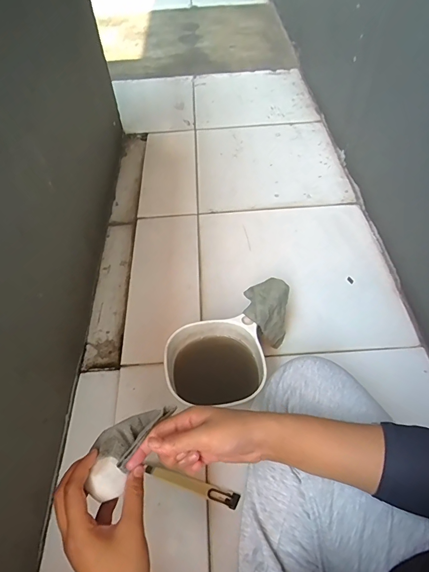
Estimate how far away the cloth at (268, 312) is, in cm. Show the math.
Opposite edges: (277, 278), (271, 347)
Actual span across the line of sight: about 12.1 cm
Apparent span = sqrt((277 - 271)^2 + (347 - 278)^2) = 69 px
Focal length: about 370 px
Depth = focal length * actual span / apparent span = 370 * 12.1 / 69 = 64.9 cm
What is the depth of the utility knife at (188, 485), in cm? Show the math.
Opposite edges: (145, 465), (238, 503)
Actual span across the line of sight: about 14.6 cm
Apparent span = sqrt((238 - 145)^2 + (503 - 465)^2) = 100 px
Depth = focal length * actual span / apparent span = 370 * 14.6 / 100 = 54.0 cm
